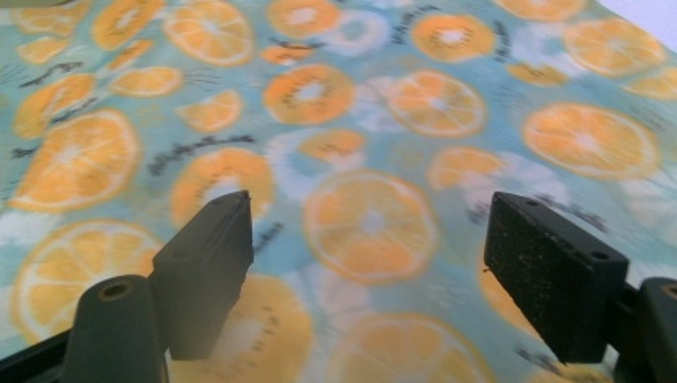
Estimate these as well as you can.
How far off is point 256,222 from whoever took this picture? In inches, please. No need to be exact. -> 6
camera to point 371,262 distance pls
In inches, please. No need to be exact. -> 5
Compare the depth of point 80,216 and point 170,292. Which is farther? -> point 80,216
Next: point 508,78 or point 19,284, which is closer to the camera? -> point 19,284
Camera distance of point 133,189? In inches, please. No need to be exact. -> 6
